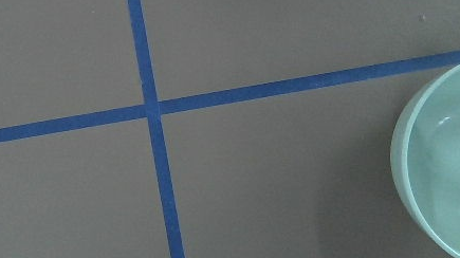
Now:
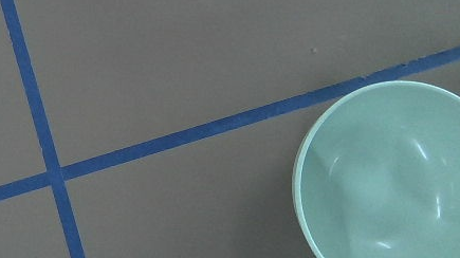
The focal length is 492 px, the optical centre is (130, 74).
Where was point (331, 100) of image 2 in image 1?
[435, 69]
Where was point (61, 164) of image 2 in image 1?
[159, 98]
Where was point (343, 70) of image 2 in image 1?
[449, 41]
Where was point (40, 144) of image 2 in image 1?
[140, 76]
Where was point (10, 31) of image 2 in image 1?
out of view
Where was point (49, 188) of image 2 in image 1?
[144, 120]
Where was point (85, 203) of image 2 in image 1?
[178, 139]
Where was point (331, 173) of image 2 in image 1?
[424, 140]
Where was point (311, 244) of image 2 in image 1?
[411, 200]
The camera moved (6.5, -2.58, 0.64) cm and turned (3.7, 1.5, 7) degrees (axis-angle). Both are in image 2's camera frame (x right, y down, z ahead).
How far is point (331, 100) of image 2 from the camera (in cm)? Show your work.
In image 1: (435, 69)
Lens distortion: small
Without the rotation = (435, 69) rotated by (-3.7, -1.5, -7) degrees = (416, 65)
Shift in x = 416 − 331 = 85 px
Pixels from centre = 416 − 130 = 286 px
Depth = (focal length × move right − pixels from centre × move ahead) / shift = (492 × 6.5 − 286 × 0.64) / 85 = (3198 − 183.04) / 85 = 3014.96 / 85 = 35.5 cm
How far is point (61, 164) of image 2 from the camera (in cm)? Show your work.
In image 1: (159, 98)
Lens distortion: small
Without the rotation = (159, 98) rotated by (-3.7, -1.5, -7) degrees = (151, 127)
Shift in x = 151 − 61 = 90 px
Pixels from centre = 151 − 130 = 21 px
Depth = (focal length × move right − pixels from centre × move ahead) / shift = (492 × 6.5 − 21 × 0.64) / 90 = (3198 − 13.44) / 90 = 3184.56 / 90 = 35.4 cm
